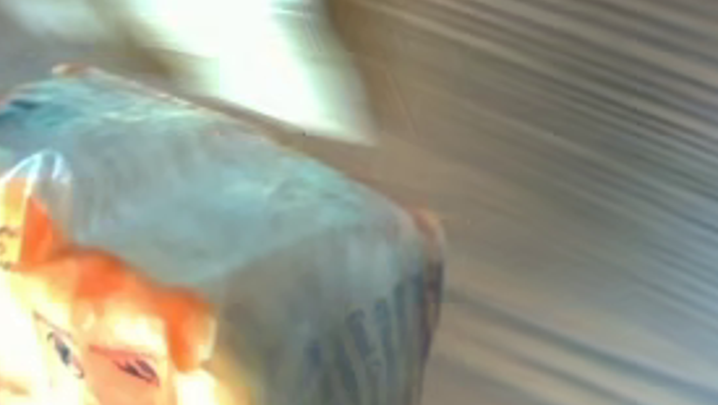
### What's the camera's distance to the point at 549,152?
18.7 centimeters

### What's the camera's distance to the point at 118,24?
30.3 centimeters

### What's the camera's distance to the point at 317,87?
23.5 centimeters

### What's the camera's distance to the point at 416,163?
21.8 centimeters

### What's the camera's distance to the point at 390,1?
20.4 centimeters

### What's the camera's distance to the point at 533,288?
20.3 centimeters

